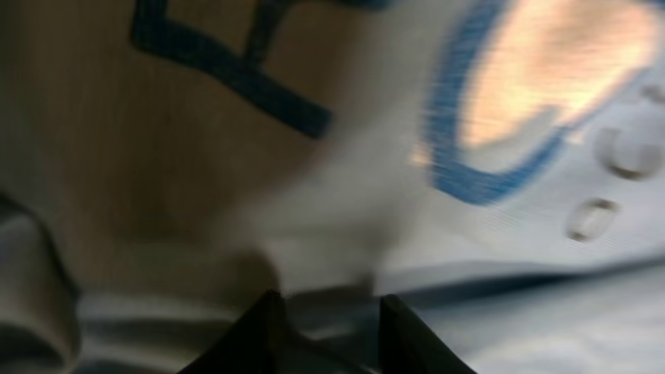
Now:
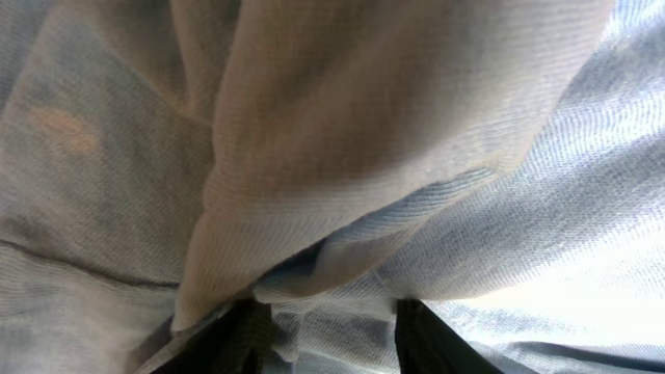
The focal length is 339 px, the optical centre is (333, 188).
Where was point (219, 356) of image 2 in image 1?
on the gripper
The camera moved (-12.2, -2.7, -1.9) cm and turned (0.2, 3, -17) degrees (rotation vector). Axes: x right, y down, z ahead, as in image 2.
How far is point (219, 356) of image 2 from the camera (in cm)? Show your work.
Match in image 1: it moves with the camera, so can't triangulate
Estimated depth ≈ 6.0 cm
